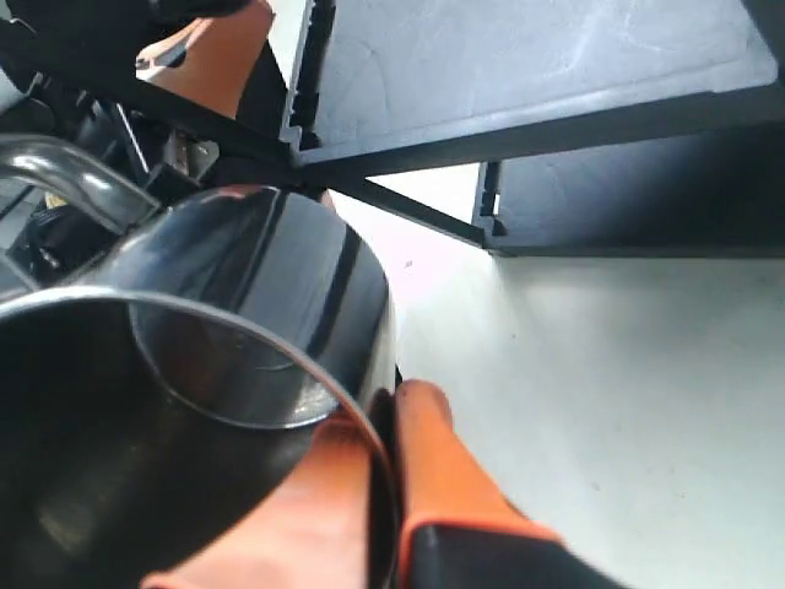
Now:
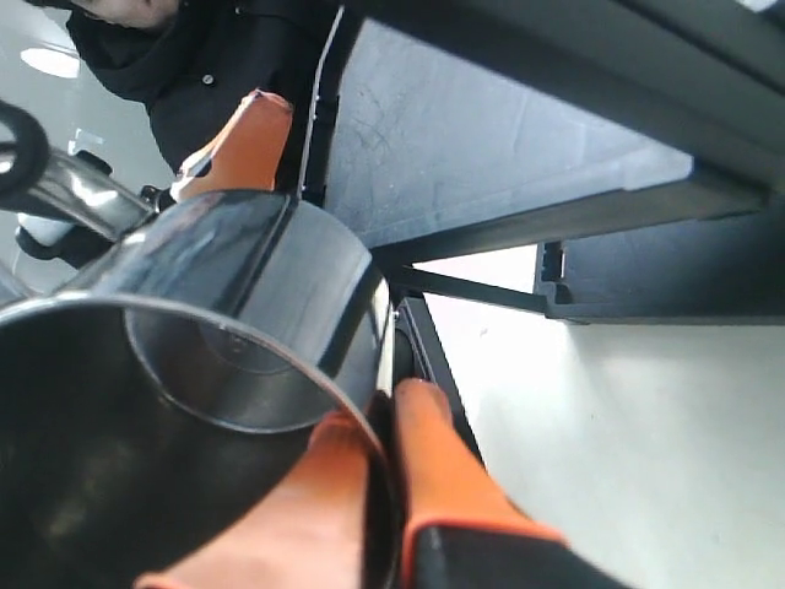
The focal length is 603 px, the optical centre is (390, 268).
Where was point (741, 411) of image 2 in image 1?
[647, 326]
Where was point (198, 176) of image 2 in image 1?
[169, 66]
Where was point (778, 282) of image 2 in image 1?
[691, 222]
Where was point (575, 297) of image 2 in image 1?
[509, 231]
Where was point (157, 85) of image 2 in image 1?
out of view
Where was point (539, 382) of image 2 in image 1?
[463, 307]
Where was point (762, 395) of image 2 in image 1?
[666, 313]
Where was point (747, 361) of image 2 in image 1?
[656, 286]
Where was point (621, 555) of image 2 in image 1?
[533, 447]
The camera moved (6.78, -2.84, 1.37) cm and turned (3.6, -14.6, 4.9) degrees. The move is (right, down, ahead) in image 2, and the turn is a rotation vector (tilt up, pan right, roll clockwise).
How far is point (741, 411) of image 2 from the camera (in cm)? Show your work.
Same point in image 1: (647, 326)
Lens distortion: small
Corrected for the turn = (647, 326) rotated by (-3.6, 14.6, -4.9) degrees = (866, 344)
Parallax in x = 866 − 741 = 125 px
Pixels from centre = 866 − 390 = 476 px
Depth = (focal length × move right − pixels from centre × move ahead) / parallax = (603 × 6.78 − 476 × 1.37) / 125 = (4088.34 − 652.12) / 125 = 3436.22 / 125 = 27.5 cm
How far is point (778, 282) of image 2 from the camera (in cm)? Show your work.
Same point in image 1: (691, 222)
Lens distortion: small
Corrected for the turn = (691, 222) rotated by (-3.6, 14.6, -4.9) degrees = (909, 218)
Parallax in x = 909 − 778 = 131 px
Pixels from centre = 909 − 390 = 519 px
Depth = (focal length × move right − pixels from centre × move ahead) / parallax = (603 × 6.78 − 519 × 1.37) / 131 = (4088.34 − 711.03) / 131 = 3377.31 / 131 = 25.8 cm
